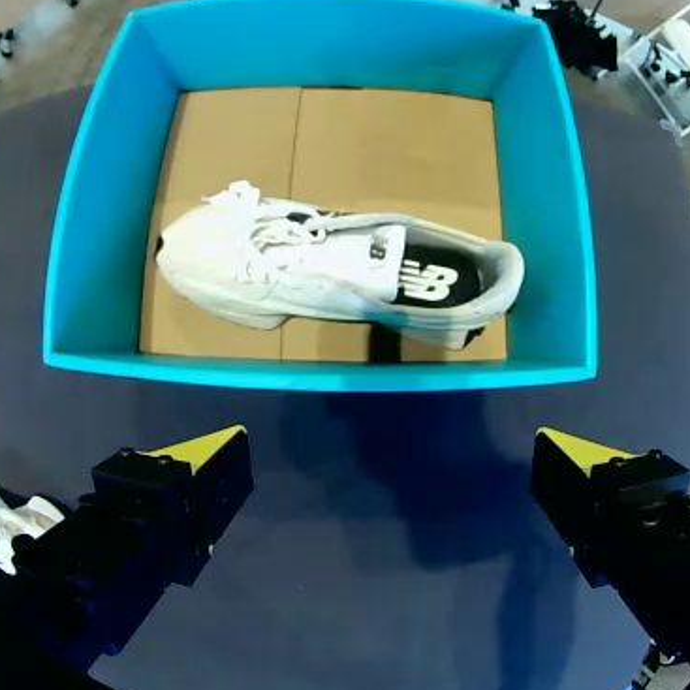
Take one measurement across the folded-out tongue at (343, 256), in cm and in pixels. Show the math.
Actual span ≈ 6.2 cm
Edge pixels: (309, 251), (399, 264)
Apparent span = √((399 - 309)² + (264 - 251)²) = 91 px
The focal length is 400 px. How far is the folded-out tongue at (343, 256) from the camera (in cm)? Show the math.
Distance from the camera = focal length · actual span / apparent span = 400 · 6.2 / 91 = 27.3 cm
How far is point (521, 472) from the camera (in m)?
0.35
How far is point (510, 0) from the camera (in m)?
1.30
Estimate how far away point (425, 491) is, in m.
0.34
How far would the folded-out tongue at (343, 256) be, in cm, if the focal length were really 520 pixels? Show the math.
Distance from the camera = focal length · actual span / apparent span = 520 · 6.2 / 91 = 35.4 cm
